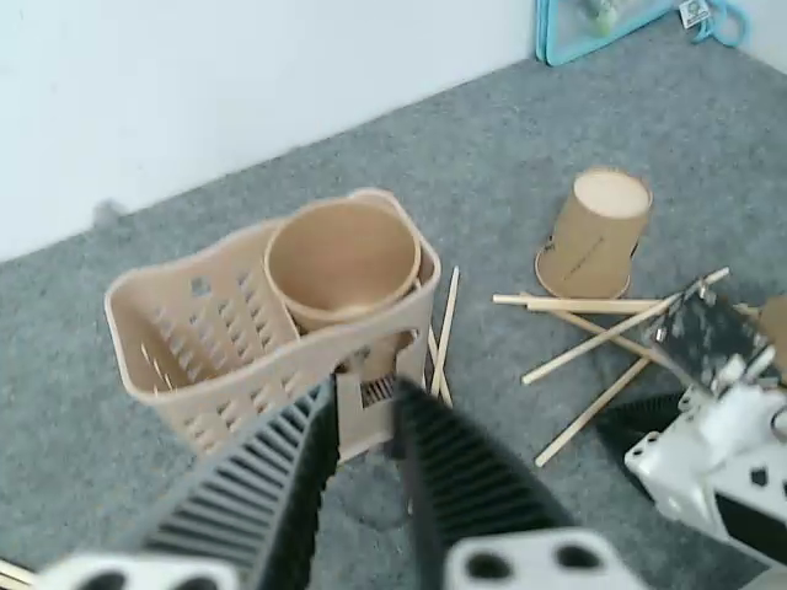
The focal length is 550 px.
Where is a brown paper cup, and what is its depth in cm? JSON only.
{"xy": [583, 261], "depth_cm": 40.6}
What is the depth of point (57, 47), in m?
0.417
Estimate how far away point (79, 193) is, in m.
0.499
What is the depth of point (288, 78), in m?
0.523
